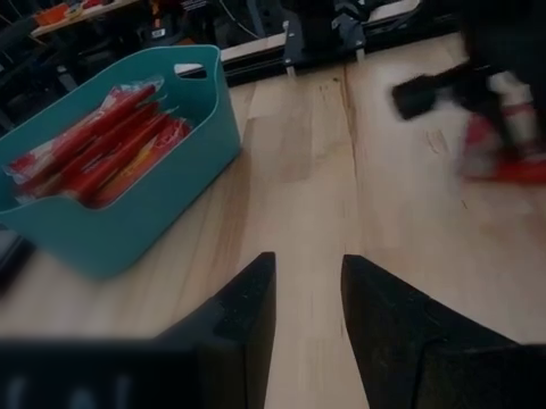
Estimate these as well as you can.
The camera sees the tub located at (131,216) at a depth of 347 mm.
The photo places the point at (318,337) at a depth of 260 mm.
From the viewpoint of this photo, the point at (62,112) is 435 mm away.
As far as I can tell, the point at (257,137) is 475 mm from the camera.
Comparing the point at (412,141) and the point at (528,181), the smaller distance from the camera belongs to the point at (528,181).
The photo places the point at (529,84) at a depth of 241 mm.
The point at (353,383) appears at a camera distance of 230 mm.
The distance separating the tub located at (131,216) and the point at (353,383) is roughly 241 mm.
